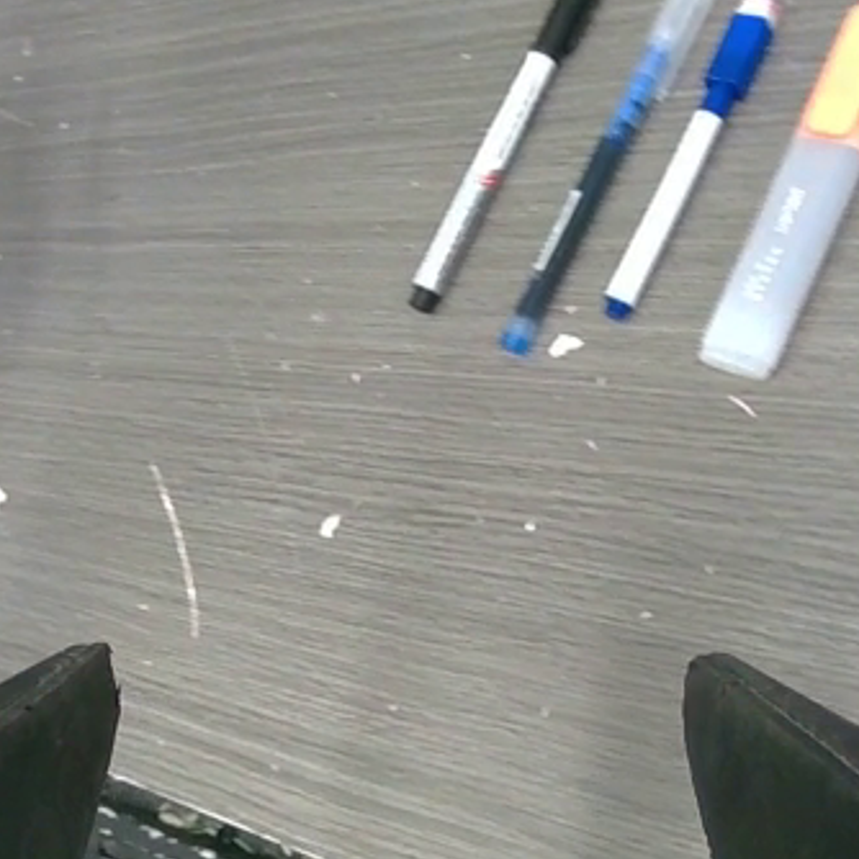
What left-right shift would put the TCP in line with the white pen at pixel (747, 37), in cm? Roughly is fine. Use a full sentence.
The left-right offset of the white pen at pixel (747, 37) with respect to the end effector is 11 centimetres to the right.
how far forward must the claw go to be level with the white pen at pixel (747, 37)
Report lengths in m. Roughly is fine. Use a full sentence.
The white pen at pixel (747, 37) lies ahead of the gripper tips, along the gripper axis, by 0.25 metres.
